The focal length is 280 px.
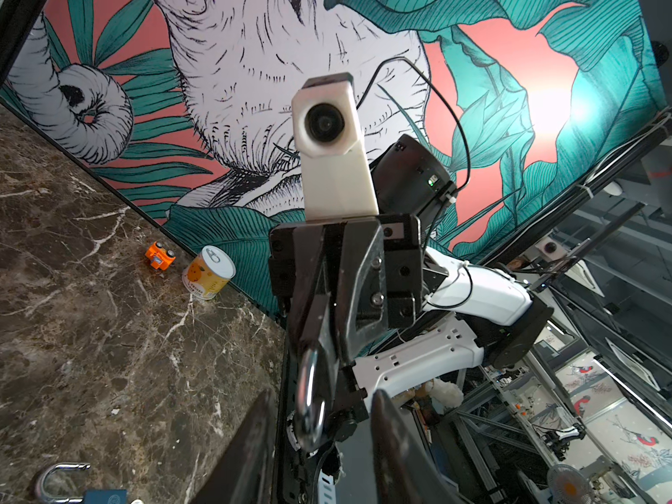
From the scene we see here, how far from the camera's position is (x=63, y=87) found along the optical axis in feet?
1.655

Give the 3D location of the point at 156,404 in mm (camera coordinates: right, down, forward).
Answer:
(-224, 176, 343)

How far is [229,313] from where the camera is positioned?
557 mm

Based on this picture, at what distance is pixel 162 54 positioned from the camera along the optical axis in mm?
504

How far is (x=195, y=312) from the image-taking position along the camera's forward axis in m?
0.489

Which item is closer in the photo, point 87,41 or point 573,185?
point 87,41

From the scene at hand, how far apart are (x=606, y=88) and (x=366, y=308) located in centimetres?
79.0

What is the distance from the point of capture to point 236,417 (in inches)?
16.59

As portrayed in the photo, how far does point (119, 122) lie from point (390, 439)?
2.333 ft

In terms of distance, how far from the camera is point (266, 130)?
57.5 cm

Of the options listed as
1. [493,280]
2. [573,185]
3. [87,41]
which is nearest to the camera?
[493,280]

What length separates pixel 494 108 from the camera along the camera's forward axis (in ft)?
1.986

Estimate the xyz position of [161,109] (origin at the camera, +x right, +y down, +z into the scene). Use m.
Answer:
(-0.352, -0.268, 0.539)

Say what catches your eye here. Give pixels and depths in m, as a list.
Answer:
- can (208,272): 0.496 m
- orange toy car (160,257): 0.469 m

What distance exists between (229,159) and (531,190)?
0.705 m

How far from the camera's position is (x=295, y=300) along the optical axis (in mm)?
126

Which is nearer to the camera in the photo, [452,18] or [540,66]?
[452,18]

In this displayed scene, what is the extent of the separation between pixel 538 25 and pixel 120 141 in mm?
852
